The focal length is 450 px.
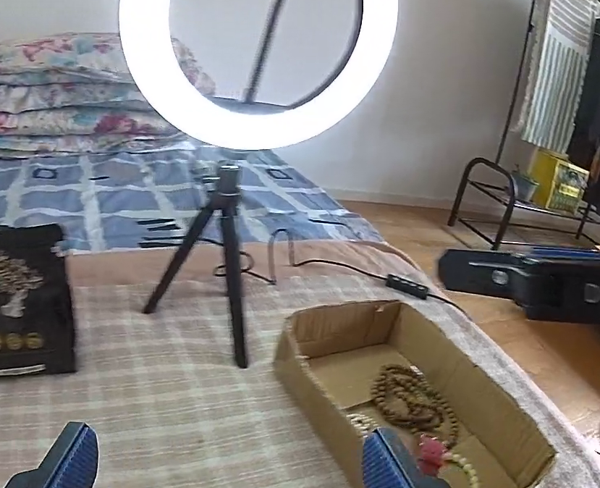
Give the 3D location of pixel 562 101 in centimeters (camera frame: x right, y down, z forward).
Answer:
(133.3, -75.2, 188.3)

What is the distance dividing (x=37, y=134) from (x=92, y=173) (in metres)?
0.243

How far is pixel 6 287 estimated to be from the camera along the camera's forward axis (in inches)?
12.87

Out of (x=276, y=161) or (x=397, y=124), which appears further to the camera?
(x=397, y=124)

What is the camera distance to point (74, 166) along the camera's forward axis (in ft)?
3.244

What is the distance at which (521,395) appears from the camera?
0.494 metres

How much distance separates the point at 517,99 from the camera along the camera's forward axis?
183.2cm

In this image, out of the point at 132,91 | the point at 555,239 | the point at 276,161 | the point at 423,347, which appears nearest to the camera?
the point at 423,347

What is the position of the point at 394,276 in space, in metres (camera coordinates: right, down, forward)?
(0.149, 0.048, 0.690)

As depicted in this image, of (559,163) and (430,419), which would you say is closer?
(430,419)

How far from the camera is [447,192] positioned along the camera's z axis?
238.7 cm

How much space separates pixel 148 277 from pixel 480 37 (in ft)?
7.124

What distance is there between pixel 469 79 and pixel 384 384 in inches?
82.92

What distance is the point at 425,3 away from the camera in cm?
181.3

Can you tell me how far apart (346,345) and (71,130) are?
936 millimetres

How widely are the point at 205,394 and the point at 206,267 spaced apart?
24.9cm

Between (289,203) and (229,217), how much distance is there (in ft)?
1.821

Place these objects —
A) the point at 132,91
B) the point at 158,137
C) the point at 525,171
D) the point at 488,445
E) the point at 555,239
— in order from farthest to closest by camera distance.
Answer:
the point at 555,239 > the point at 525,171 > the point at 158,137 > the point at 132,91 > the point at 488,445

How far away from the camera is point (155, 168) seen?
3.455 feet

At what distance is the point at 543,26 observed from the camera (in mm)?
1657

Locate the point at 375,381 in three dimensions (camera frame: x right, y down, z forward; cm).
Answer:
(8.1, 14.0, 44.6)

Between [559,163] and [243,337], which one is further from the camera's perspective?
[559,163]

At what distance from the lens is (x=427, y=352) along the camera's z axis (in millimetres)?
477
